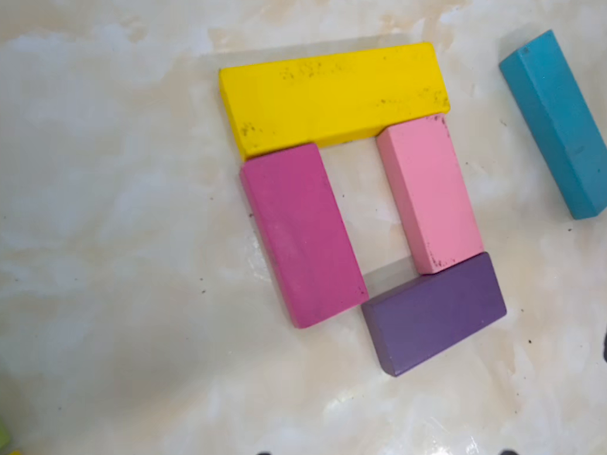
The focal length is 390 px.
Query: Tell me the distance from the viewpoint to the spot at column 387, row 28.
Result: Approximately 18.1 cm.
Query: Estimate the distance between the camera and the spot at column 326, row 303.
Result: It's roughly 14.5 cm from the lens.
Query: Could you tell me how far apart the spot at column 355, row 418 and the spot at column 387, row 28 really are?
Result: Roughly 16.0 cm.
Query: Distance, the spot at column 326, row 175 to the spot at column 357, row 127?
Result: Looks like 2.3 cm.
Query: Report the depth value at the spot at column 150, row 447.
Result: Around 14.2 cm.
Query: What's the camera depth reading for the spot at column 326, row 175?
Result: Around 15.1 cm.
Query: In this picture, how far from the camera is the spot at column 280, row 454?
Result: Roughly 14.9 cm.
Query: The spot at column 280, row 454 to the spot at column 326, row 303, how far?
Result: approx 5.7 cm
